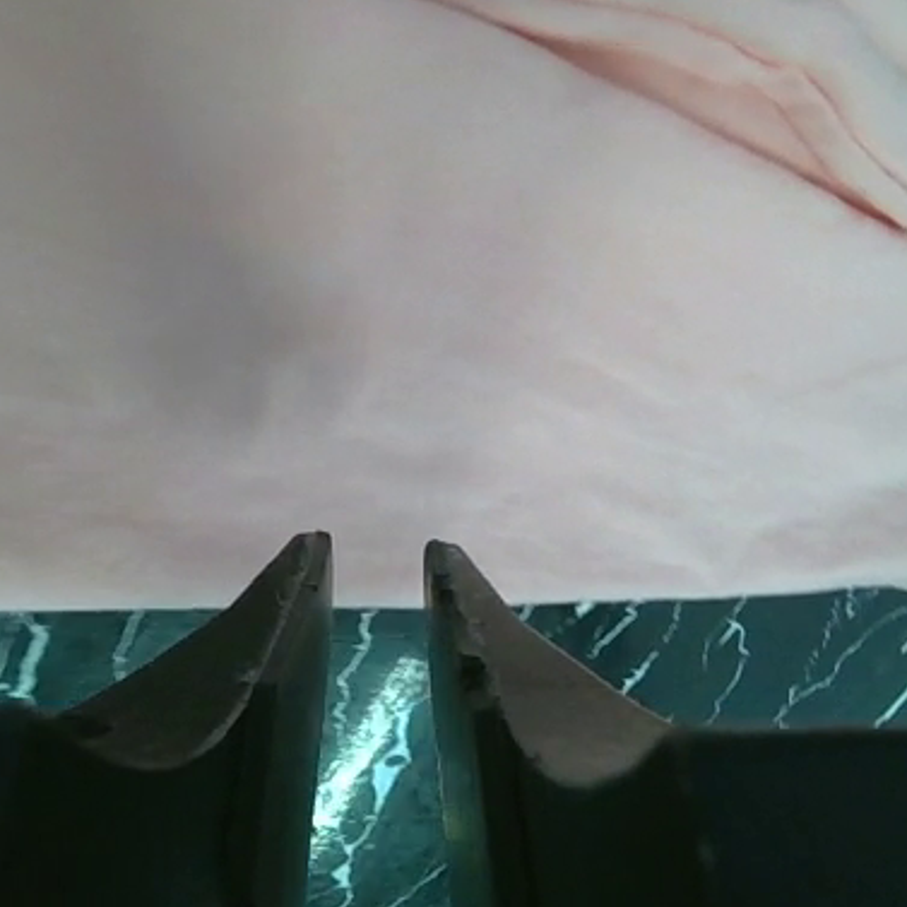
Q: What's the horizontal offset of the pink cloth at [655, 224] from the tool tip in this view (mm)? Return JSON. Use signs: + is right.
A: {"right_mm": 54}
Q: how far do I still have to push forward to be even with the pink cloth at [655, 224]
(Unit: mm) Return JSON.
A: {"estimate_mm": 69}
